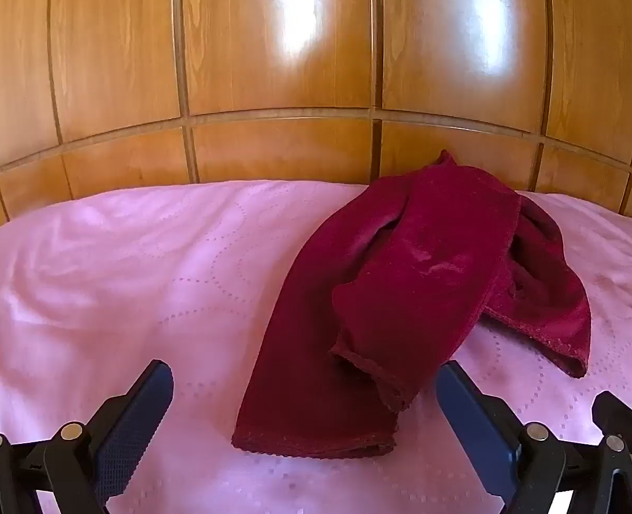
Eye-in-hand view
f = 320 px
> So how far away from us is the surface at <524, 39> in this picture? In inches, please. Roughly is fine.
18 inches
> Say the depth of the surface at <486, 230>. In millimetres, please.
327 millimetres
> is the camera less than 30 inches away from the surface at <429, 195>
yes
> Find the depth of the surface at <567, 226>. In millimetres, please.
500 millimetres
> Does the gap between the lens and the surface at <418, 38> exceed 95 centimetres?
no
